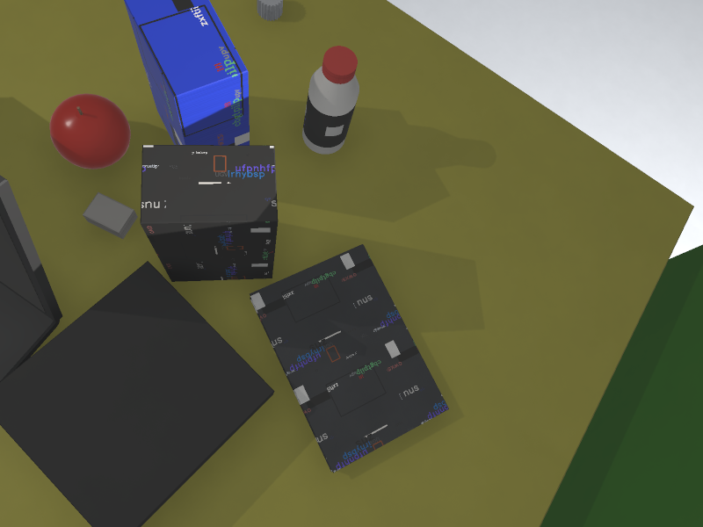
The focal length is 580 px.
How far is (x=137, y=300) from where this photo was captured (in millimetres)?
495

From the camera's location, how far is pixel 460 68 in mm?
678

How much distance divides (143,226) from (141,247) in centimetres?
16.2

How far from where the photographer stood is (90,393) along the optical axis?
468 millimetres

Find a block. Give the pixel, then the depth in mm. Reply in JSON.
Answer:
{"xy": [110, 215], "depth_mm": 541}

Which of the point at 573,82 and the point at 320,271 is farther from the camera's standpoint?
the point at 573,82

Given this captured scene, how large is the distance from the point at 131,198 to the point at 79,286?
3.91 inches

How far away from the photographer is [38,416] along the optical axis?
45.7 cm

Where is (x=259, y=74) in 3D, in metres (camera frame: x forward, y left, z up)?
(0.634, 0.101, 0.208)

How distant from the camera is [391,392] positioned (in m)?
0.541

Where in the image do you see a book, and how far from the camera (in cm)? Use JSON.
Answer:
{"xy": [347, 356], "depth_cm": 54.4}

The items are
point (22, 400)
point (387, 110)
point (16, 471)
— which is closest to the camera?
point (22, 400)

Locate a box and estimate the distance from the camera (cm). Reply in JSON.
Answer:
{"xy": [192, 71], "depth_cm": 43.9}

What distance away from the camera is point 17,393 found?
1.507 ft

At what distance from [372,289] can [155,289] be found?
20.2cm

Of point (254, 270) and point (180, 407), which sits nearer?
point (180, 407)

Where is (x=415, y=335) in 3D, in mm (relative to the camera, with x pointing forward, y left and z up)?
(577, -64, -72)

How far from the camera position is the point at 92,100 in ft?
1.736

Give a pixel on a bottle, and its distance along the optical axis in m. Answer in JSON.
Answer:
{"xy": [331, 101], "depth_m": 0.527}

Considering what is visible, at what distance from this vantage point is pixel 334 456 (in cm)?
51.7

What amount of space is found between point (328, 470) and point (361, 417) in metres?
0.057
